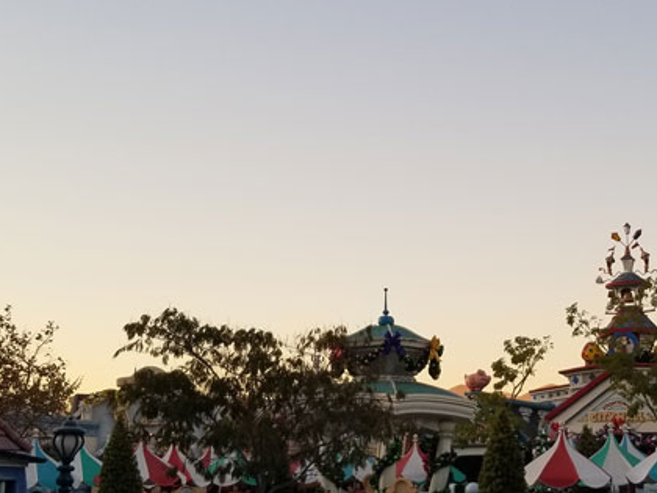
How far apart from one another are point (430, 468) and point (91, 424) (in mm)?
35063

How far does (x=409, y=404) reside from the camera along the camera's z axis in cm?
3715

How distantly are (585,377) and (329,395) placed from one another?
39815 mm

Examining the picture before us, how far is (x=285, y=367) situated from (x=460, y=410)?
837 inches

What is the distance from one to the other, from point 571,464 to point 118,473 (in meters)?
12.3

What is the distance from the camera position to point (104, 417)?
73.7m

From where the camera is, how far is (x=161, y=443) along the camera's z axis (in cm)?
2052

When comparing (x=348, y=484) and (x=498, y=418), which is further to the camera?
(x=348, y=484)

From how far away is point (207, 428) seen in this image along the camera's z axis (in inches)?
736

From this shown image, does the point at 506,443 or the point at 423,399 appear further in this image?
the point at 423,399

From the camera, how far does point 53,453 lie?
19.1m

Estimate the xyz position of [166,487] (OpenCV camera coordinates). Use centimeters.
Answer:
(-467, 707, 3486)

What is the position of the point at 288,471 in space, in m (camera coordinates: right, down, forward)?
(-0.59, 3.52, 18.32)

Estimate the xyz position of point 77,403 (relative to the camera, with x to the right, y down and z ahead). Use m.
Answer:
(-8.51, 5.37, 41.12)

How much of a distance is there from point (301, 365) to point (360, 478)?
2095cm

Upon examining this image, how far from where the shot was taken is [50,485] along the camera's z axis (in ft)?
126

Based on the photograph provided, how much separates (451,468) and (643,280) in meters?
15.5

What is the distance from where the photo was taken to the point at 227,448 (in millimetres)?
18424

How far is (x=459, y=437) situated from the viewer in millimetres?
39540

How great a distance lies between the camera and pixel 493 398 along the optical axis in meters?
40.8
